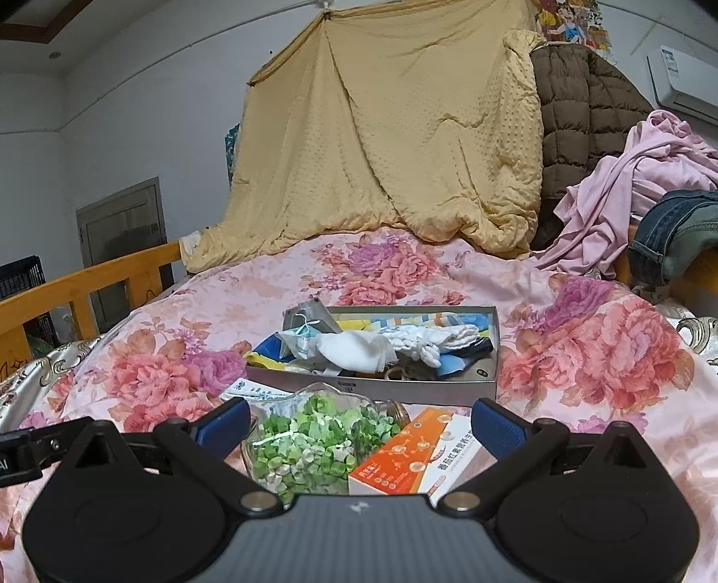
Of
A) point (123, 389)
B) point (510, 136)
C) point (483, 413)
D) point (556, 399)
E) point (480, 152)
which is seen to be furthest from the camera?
point (480, 152)

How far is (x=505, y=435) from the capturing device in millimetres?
97

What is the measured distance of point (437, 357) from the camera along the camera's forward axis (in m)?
0.372

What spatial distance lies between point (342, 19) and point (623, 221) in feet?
4.503

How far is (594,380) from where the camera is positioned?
0.302 m

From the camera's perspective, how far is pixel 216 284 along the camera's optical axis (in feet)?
2.429

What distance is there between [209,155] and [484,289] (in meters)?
1.437

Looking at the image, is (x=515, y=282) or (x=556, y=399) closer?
(x=556, y=399)

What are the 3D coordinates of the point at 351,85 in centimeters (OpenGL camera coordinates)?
(-2.7, 77.8, -113.7)

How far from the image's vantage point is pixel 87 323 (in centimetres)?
58.8

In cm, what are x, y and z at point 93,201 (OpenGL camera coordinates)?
(-172.1, 62.1, -171.5)

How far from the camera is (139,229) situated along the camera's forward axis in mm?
1684

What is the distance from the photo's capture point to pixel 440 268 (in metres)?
0.779

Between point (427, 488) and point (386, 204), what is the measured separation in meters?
0.849

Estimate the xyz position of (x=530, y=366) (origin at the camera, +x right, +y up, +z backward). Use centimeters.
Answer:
(23.1, -9.7, -41.8)

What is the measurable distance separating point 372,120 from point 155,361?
1017mm

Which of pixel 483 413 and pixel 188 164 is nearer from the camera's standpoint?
pixel 483 413

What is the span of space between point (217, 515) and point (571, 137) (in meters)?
0.941

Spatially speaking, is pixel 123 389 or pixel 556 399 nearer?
pixel 556 399

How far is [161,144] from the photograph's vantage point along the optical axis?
1.516m

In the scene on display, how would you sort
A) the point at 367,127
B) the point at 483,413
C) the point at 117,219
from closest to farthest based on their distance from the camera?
the point at 483,413
the point at 367,127
the point at 117,219

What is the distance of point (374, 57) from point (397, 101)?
0.252 m

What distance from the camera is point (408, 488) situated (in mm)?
222
